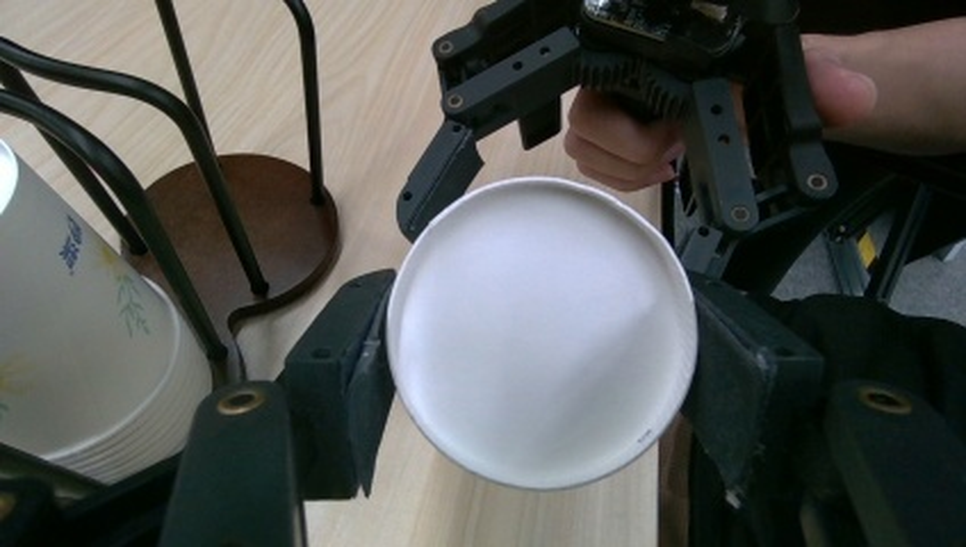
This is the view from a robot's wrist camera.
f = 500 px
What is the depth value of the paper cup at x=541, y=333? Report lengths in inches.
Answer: 3
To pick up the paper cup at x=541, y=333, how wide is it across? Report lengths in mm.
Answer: 51
